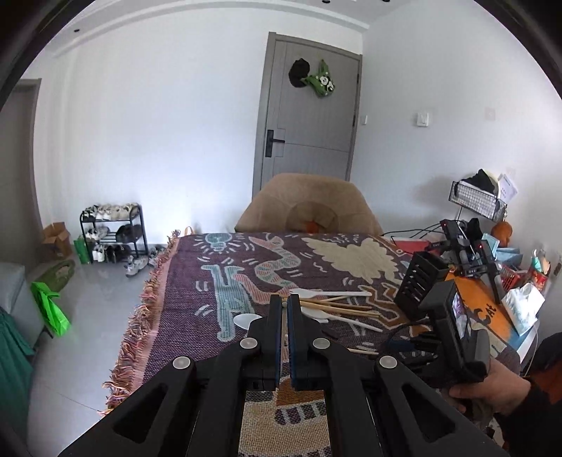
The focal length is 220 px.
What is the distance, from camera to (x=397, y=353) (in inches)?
10.88

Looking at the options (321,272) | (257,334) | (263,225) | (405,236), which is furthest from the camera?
(405,236)

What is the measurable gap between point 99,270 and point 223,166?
1444 millimetres

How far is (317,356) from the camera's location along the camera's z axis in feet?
0.24

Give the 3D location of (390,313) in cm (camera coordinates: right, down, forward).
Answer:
(21.5, 13.7, 37.9)

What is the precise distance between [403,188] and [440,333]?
1.28m

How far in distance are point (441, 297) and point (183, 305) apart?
1.275ft

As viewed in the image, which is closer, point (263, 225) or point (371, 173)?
point (263, 225)

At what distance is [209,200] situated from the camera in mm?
1745

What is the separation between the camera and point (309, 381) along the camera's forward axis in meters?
0.07

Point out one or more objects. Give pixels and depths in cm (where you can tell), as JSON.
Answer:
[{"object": "holder", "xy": [422, 281], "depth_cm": 33.8}, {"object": "tan chair", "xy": [306, 207], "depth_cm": 85.0}, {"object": "wire basket", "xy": [478, 200]}, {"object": "shoe rack", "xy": [112, 232], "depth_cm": 155.5}]

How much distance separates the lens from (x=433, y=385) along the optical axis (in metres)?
0.15

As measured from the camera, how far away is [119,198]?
1515 millimetres

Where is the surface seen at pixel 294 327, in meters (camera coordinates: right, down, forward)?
(0.005, 0.037, 0.092)

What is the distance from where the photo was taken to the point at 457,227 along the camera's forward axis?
1.935 feet

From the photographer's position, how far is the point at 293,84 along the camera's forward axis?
141.8cm

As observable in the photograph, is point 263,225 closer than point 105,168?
Yes

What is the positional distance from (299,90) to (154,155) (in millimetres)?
1308
